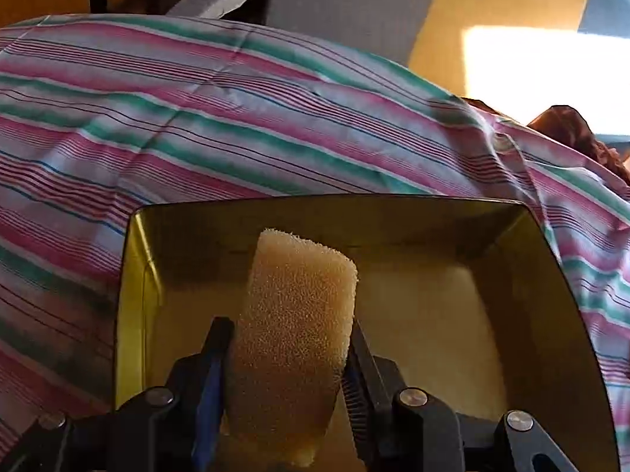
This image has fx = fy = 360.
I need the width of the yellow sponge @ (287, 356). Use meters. The yellow sponge @ (287, 356) has a width of 0.032 meters.
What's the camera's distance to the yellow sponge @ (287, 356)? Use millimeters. From where the picture was taken, the yellow sponge @ (287, 356) is about 95 millimeters away.
